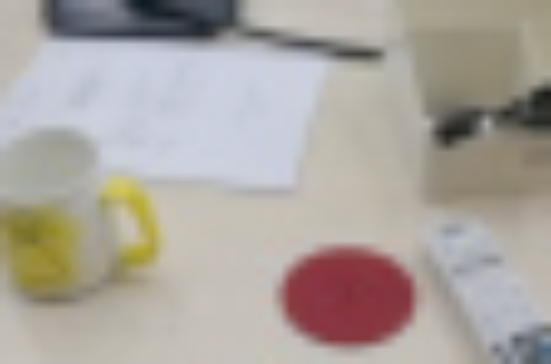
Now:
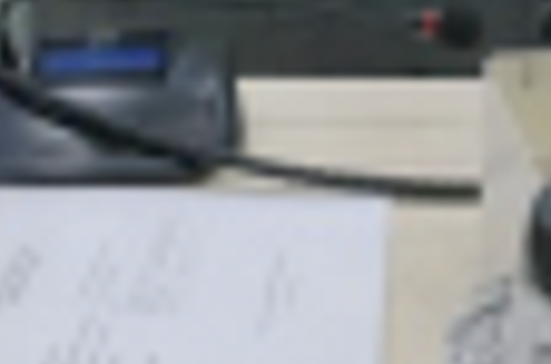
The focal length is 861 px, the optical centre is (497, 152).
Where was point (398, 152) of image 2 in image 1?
[343, 29]
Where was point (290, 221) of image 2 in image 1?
[264, 66]
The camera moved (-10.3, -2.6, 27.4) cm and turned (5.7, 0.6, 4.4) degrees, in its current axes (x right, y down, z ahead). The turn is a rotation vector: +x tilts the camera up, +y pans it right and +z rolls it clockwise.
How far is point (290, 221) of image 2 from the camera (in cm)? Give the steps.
In image 1: (264, 66)
Lens distortion: too large to triangulate
Depth: about 50.9 cm
